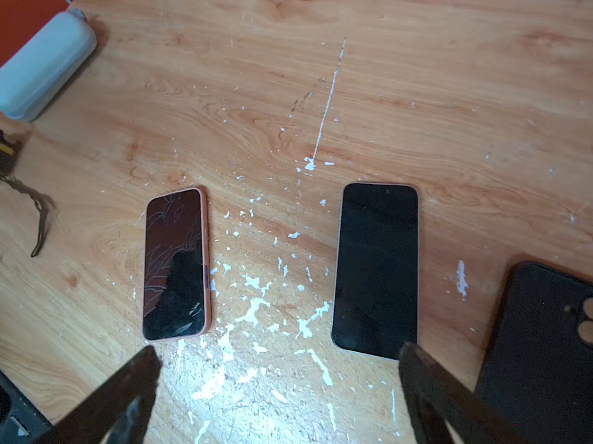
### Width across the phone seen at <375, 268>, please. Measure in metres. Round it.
The span of the phone seen at <375, 268> from edge to edge is 0.07 m.

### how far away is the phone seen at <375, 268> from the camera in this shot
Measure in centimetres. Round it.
The z-distance from the camera to the phone seen at <375, 268> is 23 cm.

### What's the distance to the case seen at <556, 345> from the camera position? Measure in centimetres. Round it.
Relative to the camera, the case seen at <556, 345> sits at a depth of 19 cm.

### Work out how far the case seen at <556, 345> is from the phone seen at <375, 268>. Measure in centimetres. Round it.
A string stretched from the case seen at <556, 345> to the phone seen at <375, 268> would measure 14 cm.

